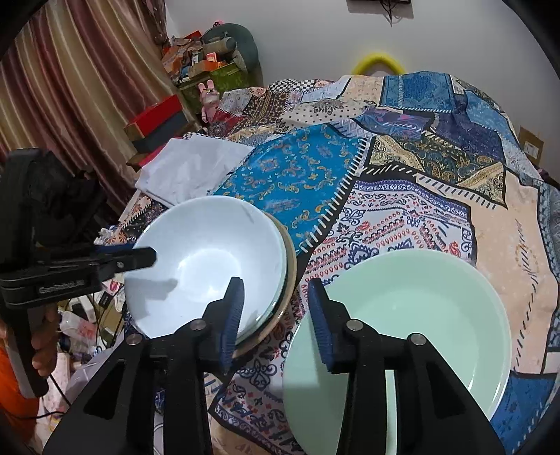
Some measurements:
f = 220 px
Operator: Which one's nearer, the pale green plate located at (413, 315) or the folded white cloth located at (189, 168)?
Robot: Closer: the pale green plate
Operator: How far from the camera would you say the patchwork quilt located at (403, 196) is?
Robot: Estimated at 0.219 metres.
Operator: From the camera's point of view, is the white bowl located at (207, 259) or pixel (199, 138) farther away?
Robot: It would be pixel (199, 138).
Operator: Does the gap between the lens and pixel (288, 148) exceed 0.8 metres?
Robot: nope
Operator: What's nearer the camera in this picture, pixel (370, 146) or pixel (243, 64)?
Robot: That would be pixel (370, 146).
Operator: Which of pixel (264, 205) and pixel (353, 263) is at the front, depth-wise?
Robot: Pixel (353, 263), I think.
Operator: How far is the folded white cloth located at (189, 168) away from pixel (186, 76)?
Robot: approx 1.133 metres
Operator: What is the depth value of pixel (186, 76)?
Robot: 1.180 metres, roughly.
